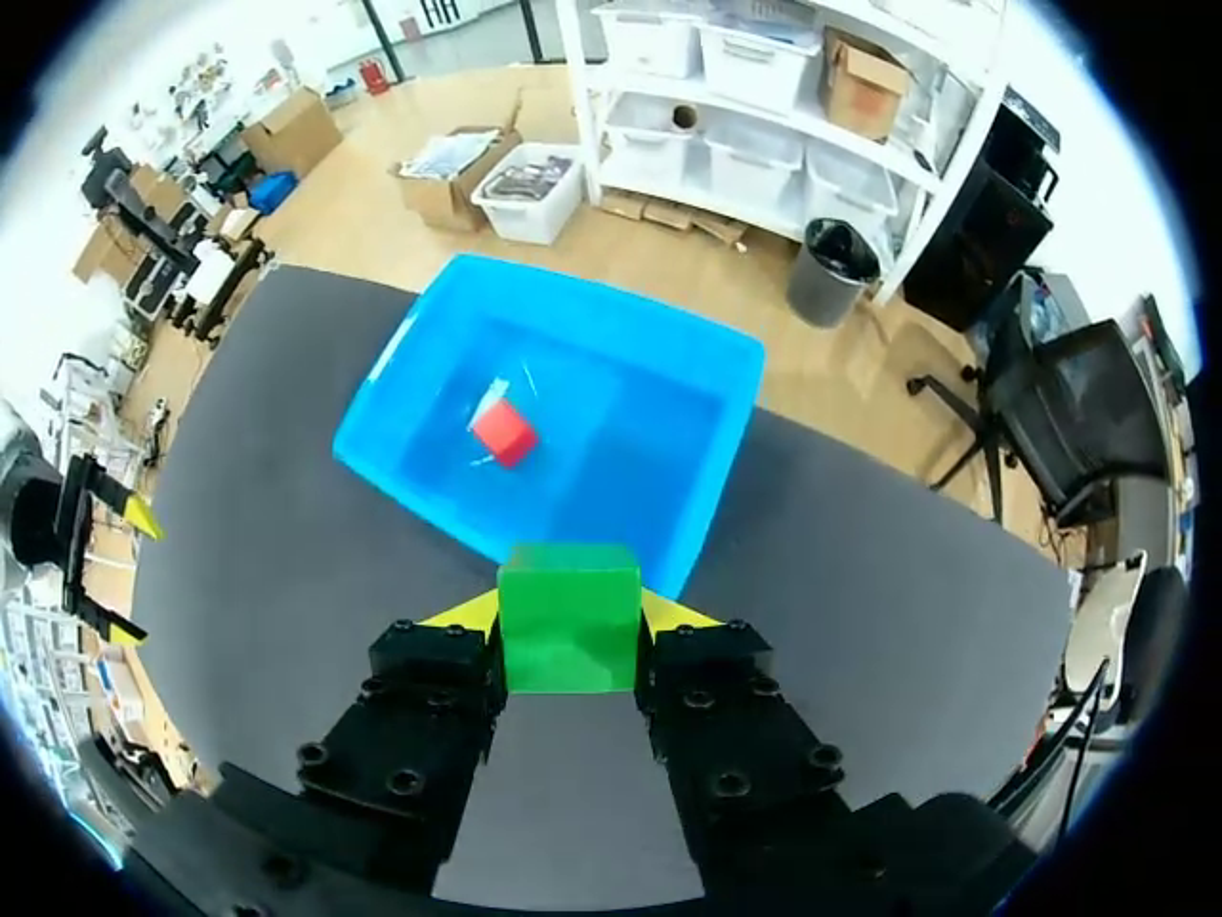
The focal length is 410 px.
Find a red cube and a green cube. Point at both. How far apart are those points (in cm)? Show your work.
Red cube: at (499, 428), depth ≈ 25.3 cm
Green cube: at (569, 597), depth ≈ 9.3 cm
Gap in the image plane ≈ 7.0 cm
Depth gap = 25.3 - 9.3 = 16.0 cm
Total distance = sqrt(gap in the image plane^2 + depth gap^2) = sqrt(7.0^2 + 16.0^2) = 17.5 cm
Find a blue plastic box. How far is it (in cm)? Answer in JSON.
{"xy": [634, 390], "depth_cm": 28.2}
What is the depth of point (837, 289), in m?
0.890
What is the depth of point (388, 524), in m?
0.275
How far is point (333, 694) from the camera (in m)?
0.235
